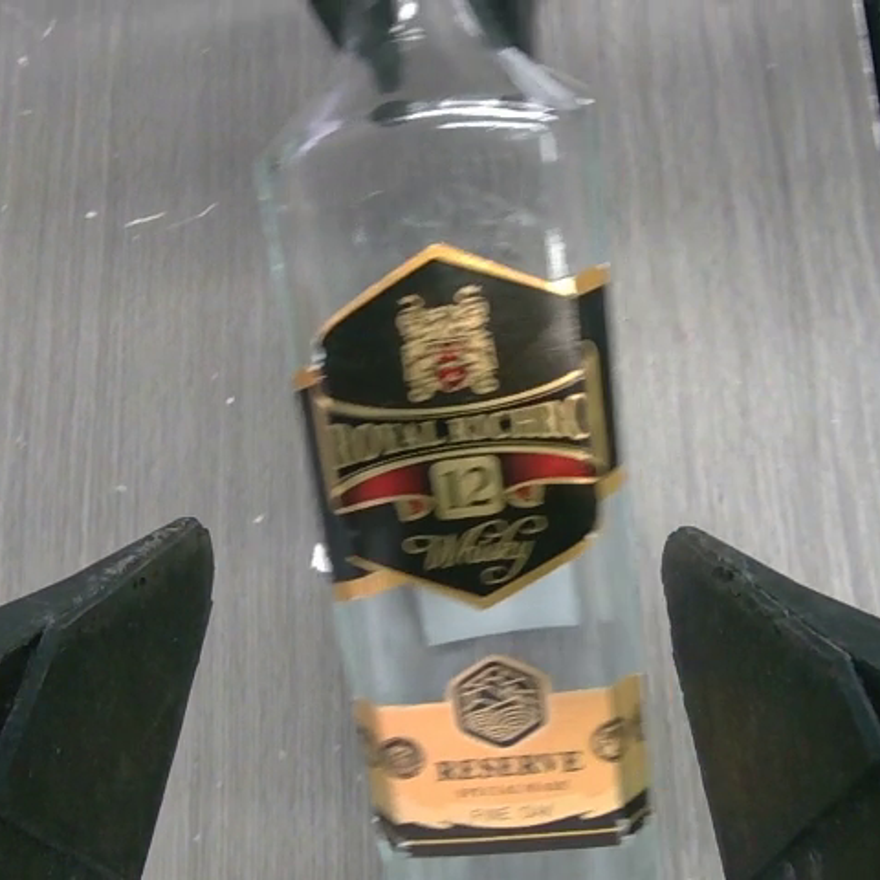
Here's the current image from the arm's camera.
fingertips → the label seen at (505, 765) (millimetres): 47
the bottle seen at (429, 173) distance to camera (millimetres): 146
lateral correction for the bottle seen at (429, 173) (millimetres): left by 1
